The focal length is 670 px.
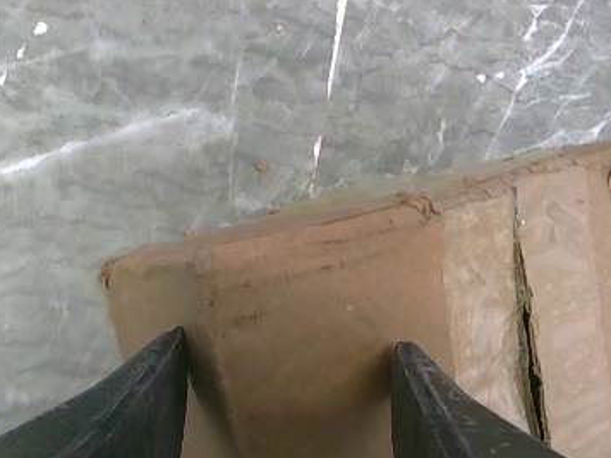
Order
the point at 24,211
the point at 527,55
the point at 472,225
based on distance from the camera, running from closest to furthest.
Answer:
the point at 472,225, the point at 24,211, the point at 527,55

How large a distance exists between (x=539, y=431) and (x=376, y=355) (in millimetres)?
53

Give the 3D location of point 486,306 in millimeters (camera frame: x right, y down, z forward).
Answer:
(43, 18, 157)

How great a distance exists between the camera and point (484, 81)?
0.950 feet

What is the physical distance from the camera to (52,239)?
0.214 meters

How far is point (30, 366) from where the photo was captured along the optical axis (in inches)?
8.23

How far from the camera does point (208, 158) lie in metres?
0.237

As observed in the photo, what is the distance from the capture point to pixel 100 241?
22.0cm

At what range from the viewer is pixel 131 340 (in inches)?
7.85

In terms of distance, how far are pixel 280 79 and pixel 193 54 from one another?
0.033 m

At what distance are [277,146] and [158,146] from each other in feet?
0.142

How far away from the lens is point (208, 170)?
236mm

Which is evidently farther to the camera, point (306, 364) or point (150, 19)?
point (150, 19)

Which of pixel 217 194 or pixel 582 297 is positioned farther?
pixel 217 194

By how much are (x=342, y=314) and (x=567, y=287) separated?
65 mm

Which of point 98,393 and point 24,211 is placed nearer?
point 98,393

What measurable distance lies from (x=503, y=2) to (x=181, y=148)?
6.28 inches

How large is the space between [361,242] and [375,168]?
12.7 centimetres

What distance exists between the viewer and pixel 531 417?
162 mm

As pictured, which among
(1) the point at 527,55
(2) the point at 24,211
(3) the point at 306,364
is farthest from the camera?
(1) the point at 527,55

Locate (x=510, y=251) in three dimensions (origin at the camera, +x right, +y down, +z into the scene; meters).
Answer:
(0.049, 0.005, 0.160)

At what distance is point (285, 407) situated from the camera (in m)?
0.133

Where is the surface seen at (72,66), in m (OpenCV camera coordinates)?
(-0.074, -0.052, 0.219)
